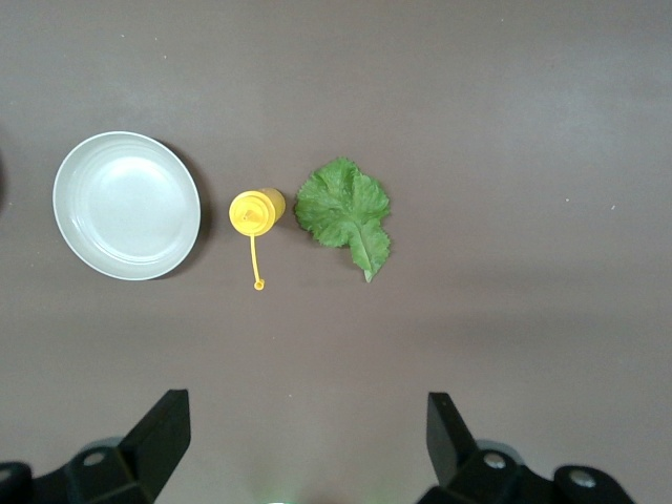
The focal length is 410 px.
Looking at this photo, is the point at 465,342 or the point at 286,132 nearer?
the point at 286,132

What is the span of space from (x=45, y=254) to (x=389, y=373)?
20.79 inches

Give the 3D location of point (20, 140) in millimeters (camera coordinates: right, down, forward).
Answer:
(-433, -155, 547)

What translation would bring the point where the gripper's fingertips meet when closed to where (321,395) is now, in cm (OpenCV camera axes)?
(-1.5, 15.5, 45.2)

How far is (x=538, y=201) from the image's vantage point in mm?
554

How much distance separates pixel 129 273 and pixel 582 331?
65.5 centimetres

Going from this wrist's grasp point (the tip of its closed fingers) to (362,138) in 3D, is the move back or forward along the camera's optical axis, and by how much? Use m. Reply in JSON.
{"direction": "forward", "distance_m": 0.378}

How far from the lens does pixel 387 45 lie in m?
0.518

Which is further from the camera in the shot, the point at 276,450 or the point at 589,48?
the point at 276,450

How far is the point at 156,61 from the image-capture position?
0.525m

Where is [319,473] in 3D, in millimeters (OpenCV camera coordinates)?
(-30, 349, 643)

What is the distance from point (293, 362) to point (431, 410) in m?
0.489

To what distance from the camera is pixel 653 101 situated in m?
0.527

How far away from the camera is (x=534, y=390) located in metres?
0.609

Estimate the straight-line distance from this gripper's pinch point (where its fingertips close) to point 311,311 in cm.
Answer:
42.8

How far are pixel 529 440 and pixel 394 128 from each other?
1.692 feet

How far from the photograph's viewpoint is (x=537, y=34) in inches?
20.19

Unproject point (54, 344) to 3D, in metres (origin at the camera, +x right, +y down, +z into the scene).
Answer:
(-0.428, 0.137, 0.606)

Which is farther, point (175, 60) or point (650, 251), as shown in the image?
point (650, 251)

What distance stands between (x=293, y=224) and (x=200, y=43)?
0.860 ft

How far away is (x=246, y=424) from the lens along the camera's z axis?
0.628 meters

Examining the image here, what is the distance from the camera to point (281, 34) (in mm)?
517

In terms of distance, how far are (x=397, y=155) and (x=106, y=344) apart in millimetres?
507

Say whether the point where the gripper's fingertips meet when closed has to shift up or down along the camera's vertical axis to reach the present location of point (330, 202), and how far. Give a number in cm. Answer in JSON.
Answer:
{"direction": "up", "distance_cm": 12.9}

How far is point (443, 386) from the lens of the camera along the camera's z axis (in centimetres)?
61.0
